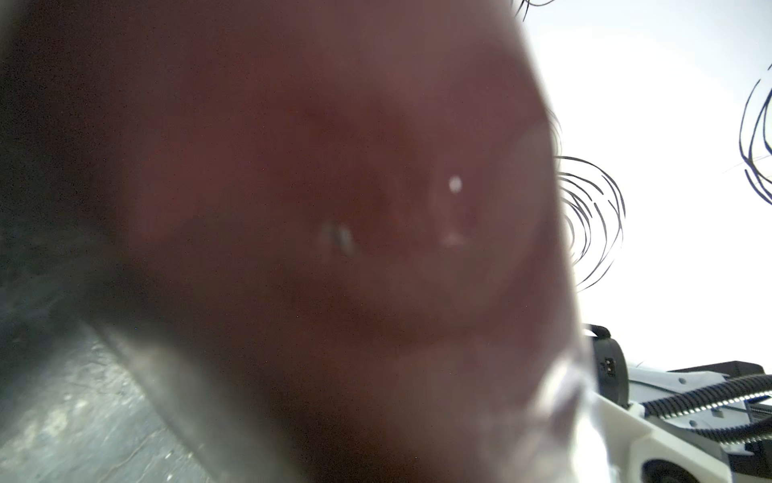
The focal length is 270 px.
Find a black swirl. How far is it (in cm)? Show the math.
Location: (591, 195)
Edge pixels: (586, 161), (604, 275)
Span in pixels = √((604 - 586)² + (275 - 161)²) = 115 px
True span ≈ 24.3 cm
Depth = focal length × true span / span in pixels = 270 × 24.3 / 115 = 57.1 cm
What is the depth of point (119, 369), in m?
0.091
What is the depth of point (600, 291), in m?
0.620
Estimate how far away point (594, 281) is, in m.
0.617
